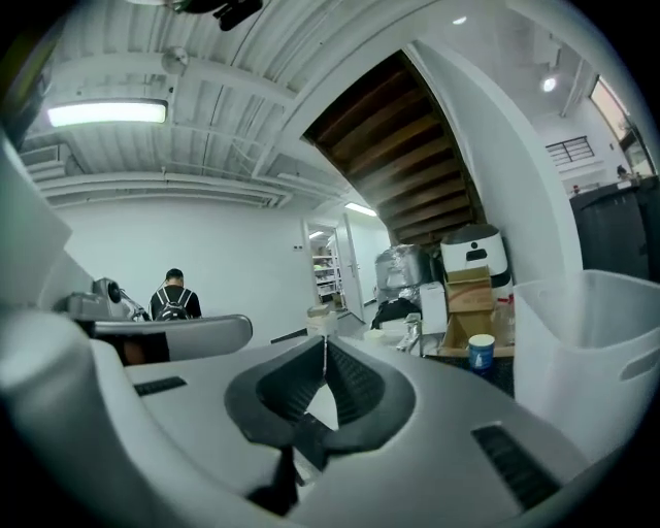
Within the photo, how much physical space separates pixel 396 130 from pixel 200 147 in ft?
7.266

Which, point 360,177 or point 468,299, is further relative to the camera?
point 360,177

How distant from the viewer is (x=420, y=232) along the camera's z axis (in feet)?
7.239

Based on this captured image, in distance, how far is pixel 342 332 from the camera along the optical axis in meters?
2.278

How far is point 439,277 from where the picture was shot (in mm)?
1831

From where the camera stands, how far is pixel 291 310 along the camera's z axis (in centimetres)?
242.7

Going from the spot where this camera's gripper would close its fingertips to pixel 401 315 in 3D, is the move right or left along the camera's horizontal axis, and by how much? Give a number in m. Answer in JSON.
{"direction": "right", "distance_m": 0.613}

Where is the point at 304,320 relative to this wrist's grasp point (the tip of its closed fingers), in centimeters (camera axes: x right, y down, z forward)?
(-37.4, 98.0, 245.0)

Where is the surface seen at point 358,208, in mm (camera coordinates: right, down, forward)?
(691, -1131, 3300)

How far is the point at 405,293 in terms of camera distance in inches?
55.87

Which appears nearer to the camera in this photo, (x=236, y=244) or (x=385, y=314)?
(x=385, y=314)

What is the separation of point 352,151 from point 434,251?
171.7 centimetres

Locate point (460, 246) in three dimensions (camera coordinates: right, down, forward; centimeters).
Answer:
(105.8, -10.4, 101.2)

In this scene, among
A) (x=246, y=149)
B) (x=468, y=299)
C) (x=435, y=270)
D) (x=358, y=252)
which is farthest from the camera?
(x=358, y=252)

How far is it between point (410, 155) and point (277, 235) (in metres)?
2.208

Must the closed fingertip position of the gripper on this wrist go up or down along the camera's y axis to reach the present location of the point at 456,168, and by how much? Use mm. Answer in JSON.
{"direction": "up", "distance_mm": 1050}

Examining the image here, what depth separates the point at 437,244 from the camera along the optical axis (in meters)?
2.072

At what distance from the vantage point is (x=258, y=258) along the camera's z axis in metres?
2.243

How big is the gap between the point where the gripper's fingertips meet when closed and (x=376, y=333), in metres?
0.552

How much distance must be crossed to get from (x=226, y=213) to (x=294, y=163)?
1238 millimetres

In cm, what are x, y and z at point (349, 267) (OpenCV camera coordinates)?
(42.0, 14.3, 293.2)

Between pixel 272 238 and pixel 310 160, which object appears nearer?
pixel 310 160

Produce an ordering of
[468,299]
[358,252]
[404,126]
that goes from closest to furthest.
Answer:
[468,299] → [404,126] → [358,252]

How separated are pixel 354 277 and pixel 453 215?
1.864 m

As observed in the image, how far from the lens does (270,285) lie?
2.291 metres

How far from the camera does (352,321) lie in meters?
2.792

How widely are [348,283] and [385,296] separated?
152.9 cm
